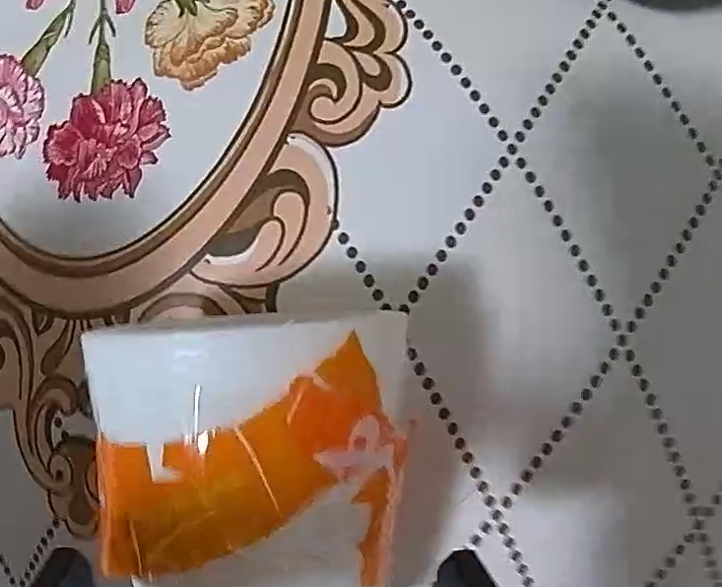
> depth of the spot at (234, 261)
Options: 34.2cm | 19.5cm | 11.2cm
19.5cm
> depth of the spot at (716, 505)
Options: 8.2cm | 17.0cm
17.0cm
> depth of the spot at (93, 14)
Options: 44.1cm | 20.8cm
20.8cm
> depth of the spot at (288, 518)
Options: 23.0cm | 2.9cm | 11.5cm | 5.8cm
11.5cm
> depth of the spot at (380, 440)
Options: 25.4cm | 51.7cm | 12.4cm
12.4cm
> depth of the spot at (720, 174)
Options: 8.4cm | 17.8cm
17.8cm
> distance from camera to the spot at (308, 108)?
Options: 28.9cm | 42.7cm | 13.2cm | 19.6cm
19.6cm
